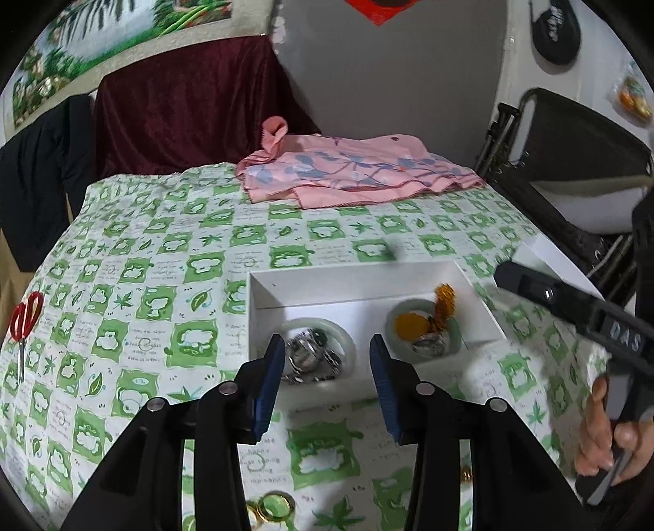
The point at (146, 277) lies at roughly 22.4 cm from the camera.
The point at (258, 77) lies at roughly 35.5 cm from the camera.
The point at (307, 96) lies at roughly 56.9 cm from the camera.
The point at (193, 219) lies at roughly 31.0 cm from the camera.
